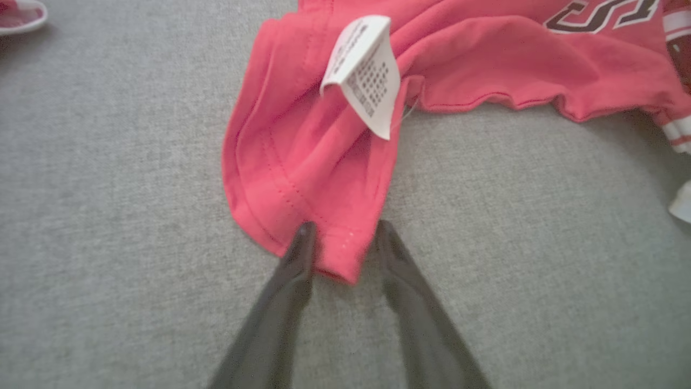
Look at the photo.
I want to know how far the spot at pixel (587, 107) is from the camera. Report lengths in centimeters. Looks like 14.5 cm.
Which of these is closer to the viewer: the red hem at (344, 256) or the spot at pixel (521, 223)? Going with the red hem at (344, 256).
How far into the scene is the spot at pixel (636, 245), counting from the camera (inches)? Approximately 5.1 in.
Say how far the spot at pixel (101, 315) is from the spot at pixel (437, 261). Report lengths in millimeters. I get 122 mm.
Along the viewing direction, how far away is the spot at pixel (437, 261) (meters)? Maybe 0.108 m.
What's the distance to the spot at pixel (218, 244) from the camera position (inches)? About 3.8 in.
